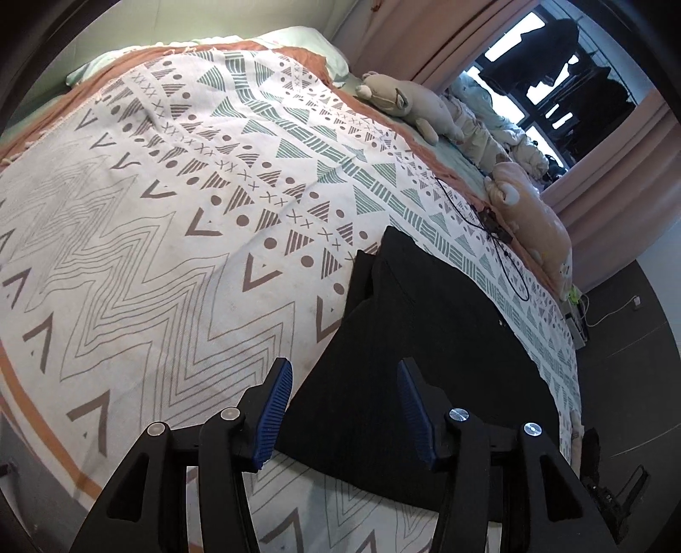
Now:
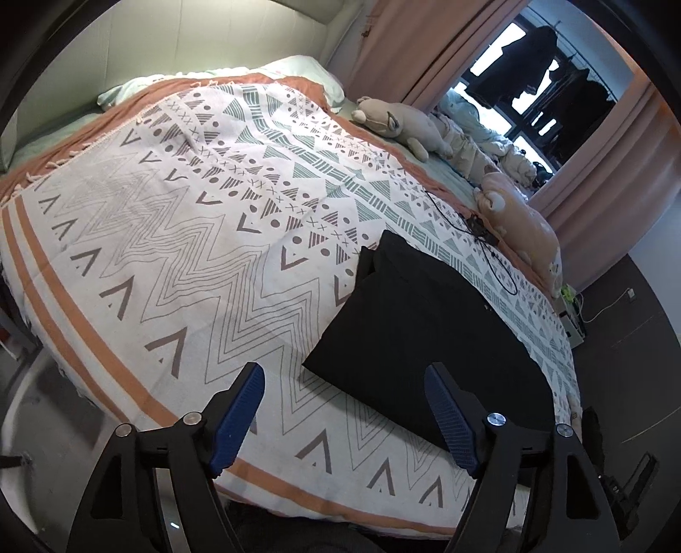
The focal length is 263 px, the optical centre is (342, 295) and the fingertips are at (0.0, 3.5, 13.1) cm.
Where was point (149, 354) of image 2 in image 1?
[72, 425]
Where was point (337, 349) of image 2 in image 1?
[314, 414]
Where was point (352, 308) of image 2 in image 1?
[341, 343]
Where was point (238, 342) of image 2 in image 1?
[177, 407]
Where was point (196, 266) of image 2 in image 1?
[127, 293]
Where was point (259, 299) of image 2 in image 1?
[206, 343]
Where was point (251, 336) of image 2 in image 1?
[194, 399]
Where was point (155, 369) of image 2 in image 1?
[81, 444]
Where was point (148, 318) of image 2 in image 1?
[67, 375]
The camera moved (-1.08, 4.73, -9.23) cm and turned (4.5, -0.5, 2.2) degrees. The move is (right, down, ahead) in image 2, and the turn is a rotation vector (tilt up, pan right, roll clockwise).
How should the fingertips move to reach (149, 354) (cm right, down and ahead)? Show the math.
Same point in image 1: (72, 425)
Lens distortion: too large to triangulate
Depth: about 16.9 cm
Right of the camera: about -15.8 cm
Down from the camera: about 4.9 cm
Offset = (right, down, depth) - fingertips = (-15.8, 4.9, 16.9) - (0.0, 3.5, 13.1) = (-15.8, 1.4, 3.8) cm
Is that point where the fingertips would close? no
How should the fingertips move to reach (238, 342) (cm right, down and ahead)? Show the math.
Same point in image 1: (177, 407)
Lens distortion: too large to triangulate
Depth: about 22.5 cm
Right of the camera: about -9.5 cm
Down from the camera: about 4.3 cm
Offset = (right, down, depth) - fingertips = (-9.5, 4.3, 22.5) - (0.0, 3.5, 13.1) = (-9.5, 0.8, 9.4) cm
Is that point where the fingertips would close? no
